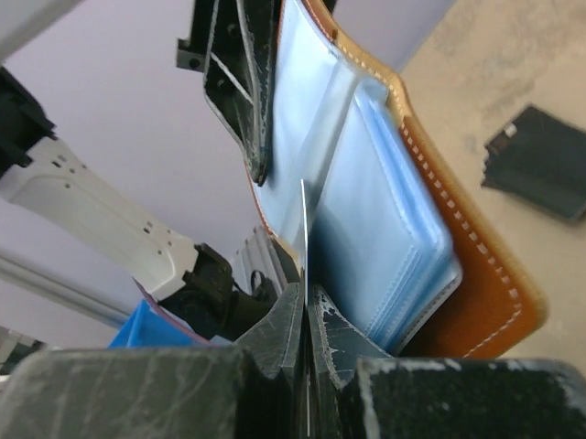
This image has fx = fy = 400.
how far away is the point at (357, 160) from the camera in this shot
Use m. A rough figure will do. Return JSON.
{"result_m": 0.12}
How far off is the point at (456, 240) from whoever took this picture? Use m. A rough figure will do. Return JSON.
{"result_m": 0.10}
Q: distance between the point at (264, 281) and the point at (446, 209)? Use m. A rough figure will do. Return JSON.
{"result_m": 0.54}
How much more depth does the point at (554, 101) have than the point at (548, 237)? Use m. A rough figure will do. Return JSON.
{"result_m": 0.06}
If I'm looking through this camera, how far away is the point at (264, 281)? Use m. A rough figure will do. Return JSON.
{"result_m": 0.62}
How far away from the viewer does the point at (446, 209) sit? Use m. A rough figure will do. Return JSON.
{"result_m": 0.10}
From this vantage point, how far off is the point at (37, 369)? Use m. A rough figure will do. Return JSON.
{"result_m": 0.03}
